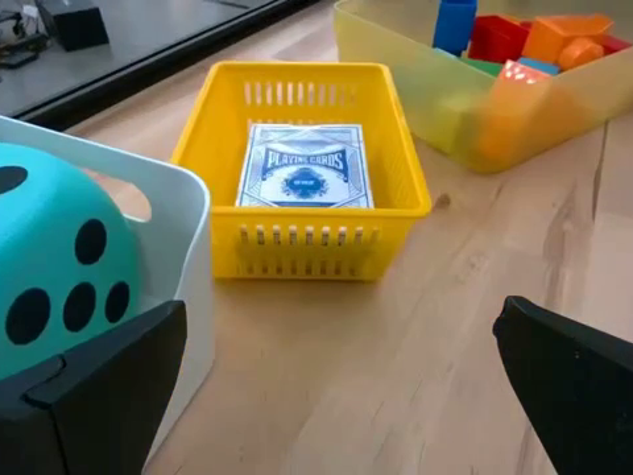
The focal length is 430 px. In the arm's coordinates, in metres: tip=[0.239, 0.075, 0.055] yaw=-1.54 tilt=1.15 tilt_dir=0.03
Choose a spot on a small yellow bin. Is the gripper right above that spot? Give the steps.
Small yellow bin: pixel (274, 243)
Where the gripper would land: (329, 435)
Offset right in the image ≈ -0.022 m
Offset up in the image ≈ 0.067 m
Image right, in the arm's axes = (cos(yaw), sin(yaw)) = (cos(-1.54), sin(-1.54)) = (0.031, -1.000)
Image up, in the arm's axes = (-sin(yaw), cos(yaw)) = (1.000, 0.031)
Move = offset right × image right + offset up × image up = -0.022 × (0.031, -1.000) + 0.067 × (1.000, 0.031) = (0.066, 0.024) m
Goal = tip + move = (0.239, 0.075) + (0.066, 0.024) = (0.305, 0.099) m
Length of the move = √(0.066² + 0.024²) = 0.070 m
Lined up (within 0.02 m)? 0.070 ≥ 0.02, so no
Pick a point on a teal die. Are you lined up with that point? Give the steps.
Teal die: pixel (7, 250)
Where the gripper would land: (329, 435)
Offset right in the image ≈ -0.093 m
Offset up in the image ≈ 0.018 m
Image right, in the arm's axes = (cos(yaw), sin(yaw)) = (cos(-1.54), sin(-1.54)) = (0.031, -1.000)
Image up, in the arm's axes = (-sin(yaw), cos(yaw)) = (1.000, 0.031)
Move = offset right × image right + offset up × image up = -0.093 × (0.031, -1.000) + 0.018 × (1.000, 0.031) = (0.015, 0.094) m
Goal = tip + move = (0.239, 0.075) + (0.015, 0.094) = (0.254, 0.169) m
Length of the move = √(0.015² + 0.094²) = 0.095 m
Lined up (within 0.02 m)? 0.095 ≥ 0.02, so no
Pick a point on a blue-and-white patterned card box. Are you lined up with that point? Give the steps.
Blue-and-white patterned card box: pixel (303, 170)
Where the gripper would land: (329, 435)
Offset right in the image ≈ -0.009 m
Offset up in the image ≈ 0.116 m
Image right, in the arm's axes = (cos(yaw), sin(yaw)) = (cos(-1.54), sin(-1.54)) = (0.031, -1.000)
Image up, in the arm's axes = (-sin(yaw), cos(yaw)) = (1.000, 0.031)
Move = offset right × image right + offset up × image up = -0.009 × (0.031, -1.000) + 0.116 × (1.000, 0.031) = (0.116, 0.013) m
Goal = tip + move = (0.239, 0.075) + (0.116, 0.013) = (0.355, 0.088) m
Length of the move = √(0.116² + 0.013²) = 0.117 m
Lined up (within 0.02 m)? 0.117 ≥ 0.02, so no
